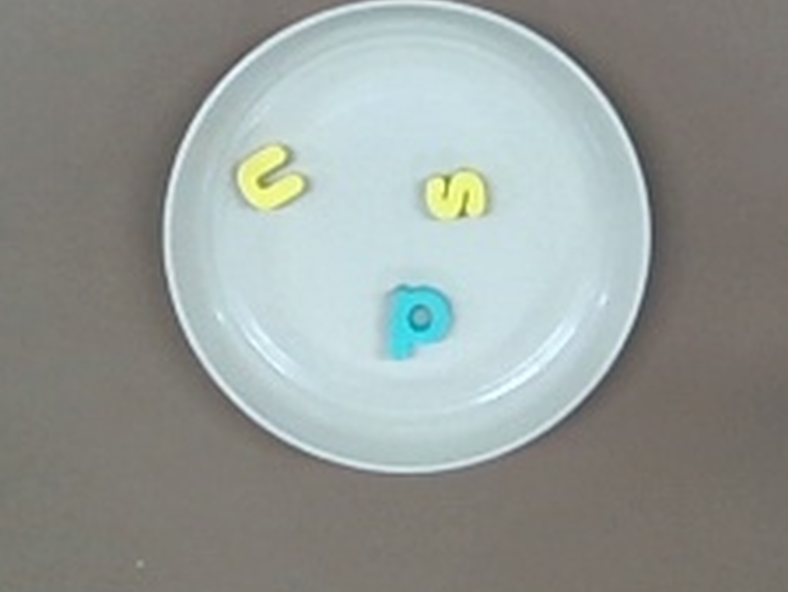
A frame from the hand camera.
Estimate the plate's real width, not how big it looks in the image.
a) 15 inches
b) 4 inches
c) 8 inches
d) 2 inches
c

